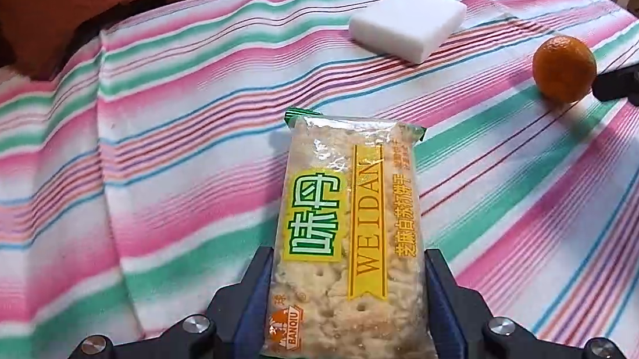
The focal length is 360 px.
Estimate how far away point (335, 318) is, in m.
0.097
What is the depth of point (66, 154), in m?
0.148
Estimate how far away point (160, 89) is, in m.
0.189
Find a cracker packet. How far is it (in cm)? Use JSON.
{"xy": [347, 297], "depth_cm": 10.1}
